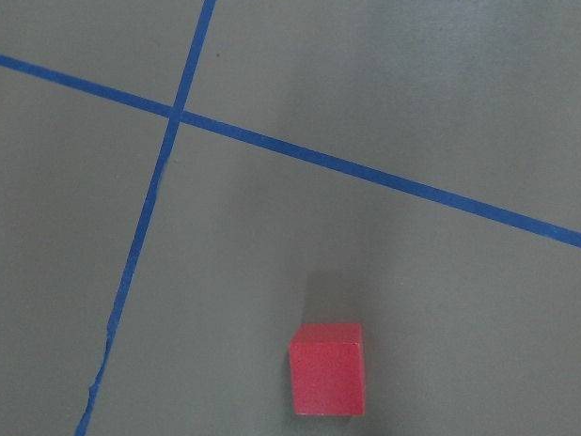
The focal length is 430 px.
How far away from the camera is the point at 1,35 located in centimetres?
40.0

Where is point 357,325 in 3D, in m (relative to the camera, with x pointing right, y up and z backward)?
(0.053, -0.085, -0.341)

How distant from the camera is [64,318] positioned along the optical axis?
396 millimetres

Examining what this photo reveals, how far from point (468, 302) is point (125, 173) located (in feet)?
1.00

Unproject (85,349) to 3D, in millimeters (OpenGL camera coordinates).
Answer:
(-187, -119, -394)

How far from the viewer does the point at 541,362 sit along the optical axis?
32.5 centimetres

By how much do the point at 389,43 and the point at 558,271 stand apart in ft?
0.70

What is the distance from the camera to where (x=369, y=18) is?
33.7cm

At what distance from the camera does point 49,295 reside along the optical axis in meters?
0.40

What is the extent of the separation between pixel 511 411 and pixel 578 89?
24.4 cm

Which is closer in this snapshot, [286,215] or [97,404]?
[286,215]

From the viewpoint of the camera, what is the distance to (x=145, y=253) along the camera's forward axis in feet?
1.25

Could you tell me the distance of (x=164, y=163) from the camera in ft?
1.23

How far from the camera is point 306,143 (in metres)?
0.35

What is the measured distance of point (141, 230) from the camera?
1.245 feet

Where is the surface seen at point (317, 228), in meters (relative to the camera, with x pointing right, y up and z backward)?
(0.022, -0.009, -0.351)

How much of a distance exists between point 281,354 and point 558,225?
236mm

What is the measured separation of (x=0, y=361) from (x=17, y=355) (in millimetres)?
20

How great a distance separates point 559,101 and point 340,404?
26.9 cm

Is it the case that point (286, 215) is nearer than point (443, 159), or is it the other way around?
point (443, 159)

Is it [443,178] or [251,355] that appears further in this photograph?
[251,355]
